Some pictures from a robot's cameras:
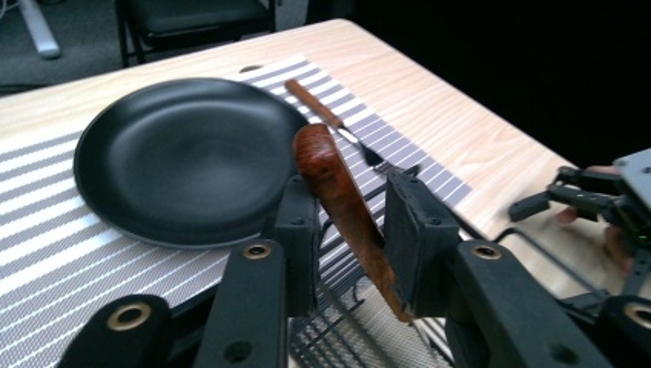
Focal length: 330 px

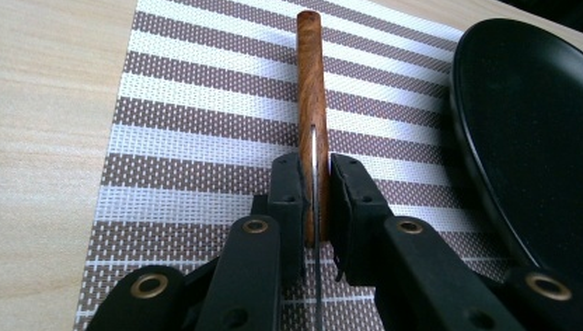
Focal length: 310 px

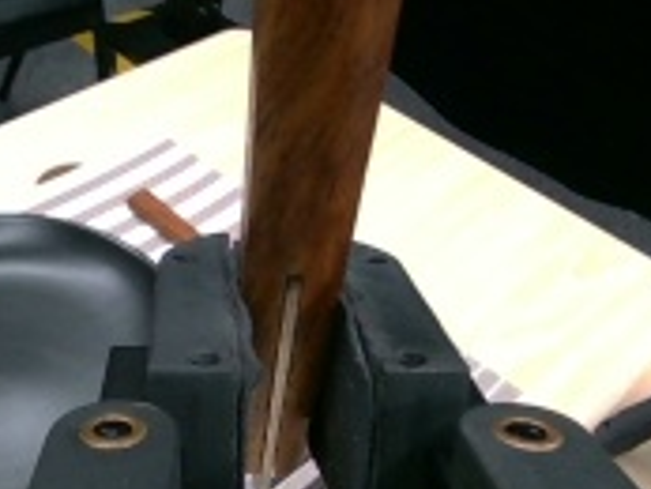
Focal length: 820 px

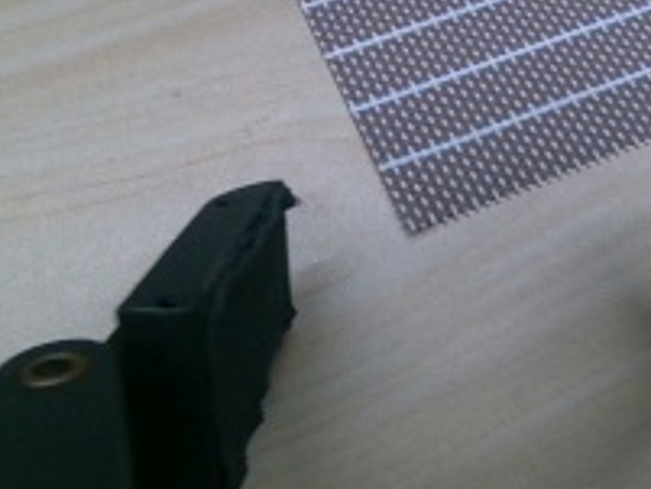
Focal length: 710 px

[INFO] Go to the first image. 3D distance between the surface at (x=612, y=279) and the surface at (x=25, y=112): 23.4 in
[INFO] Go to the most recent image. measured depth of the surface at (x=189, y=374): 2.7 in
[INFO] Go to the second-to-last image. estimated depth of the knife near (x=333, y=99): 2.9 in
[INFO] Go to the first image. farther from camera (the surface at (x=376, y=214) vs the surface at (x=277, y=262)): The surface at (x=376, y=214)
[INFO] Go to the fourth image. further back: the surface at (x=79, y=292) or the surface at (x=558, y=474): The surface at (x=79, y=292)
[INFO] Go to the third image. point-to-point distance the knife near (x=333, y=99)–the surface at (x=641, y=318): 19.1 in
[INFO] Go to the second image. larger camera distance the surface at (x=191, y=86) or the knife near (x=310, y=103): The surface at (x=191, y=86)
